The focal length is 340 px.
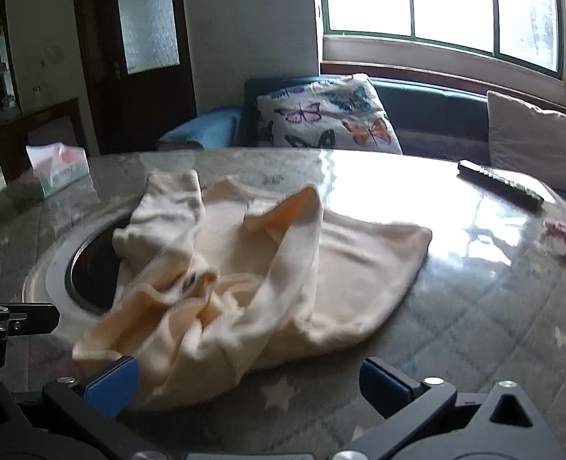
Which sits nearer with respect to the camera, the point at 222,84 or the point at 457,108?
the point at 457,108

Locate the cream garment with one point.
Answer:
(249, 281)

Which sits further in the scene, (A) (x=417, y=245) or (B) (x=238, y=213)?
(B) (x=238, y=213)

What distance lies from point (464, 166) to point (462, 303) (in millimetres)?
369

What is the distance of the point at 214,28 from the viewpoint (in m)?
1.809

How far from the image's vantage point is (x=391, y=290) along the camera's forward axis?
26.5cm

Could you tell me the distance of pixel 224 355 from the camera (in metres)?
0.160

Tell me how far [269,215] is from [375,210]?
0.145m

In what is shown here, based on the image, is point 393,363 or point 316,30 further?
point 316,30

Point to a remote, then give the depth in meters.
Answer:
(500, 184), 0.482 meters

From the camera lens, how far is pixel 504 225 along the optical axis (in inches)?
15.01

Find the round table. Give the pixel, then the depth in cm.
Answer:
[503,350], 21.0 cm

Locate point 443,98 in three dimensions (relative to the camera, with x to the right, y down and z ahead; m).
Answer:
(0.890, -0.744, 1.646)

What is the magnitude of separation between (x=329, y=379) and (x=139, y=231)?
9.50 inches

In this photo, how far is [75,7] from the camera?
177.0 cm

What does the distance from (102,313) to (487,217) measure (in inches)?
18.23

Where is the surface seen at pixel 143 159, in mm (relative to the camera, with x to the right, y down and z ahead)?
(-279, -151, 648)

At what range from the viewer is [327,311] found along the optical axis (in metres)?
0.249

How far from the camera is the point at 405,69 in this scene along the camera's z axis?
78.52 inches

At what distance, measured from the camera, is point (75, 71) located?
201.7cm
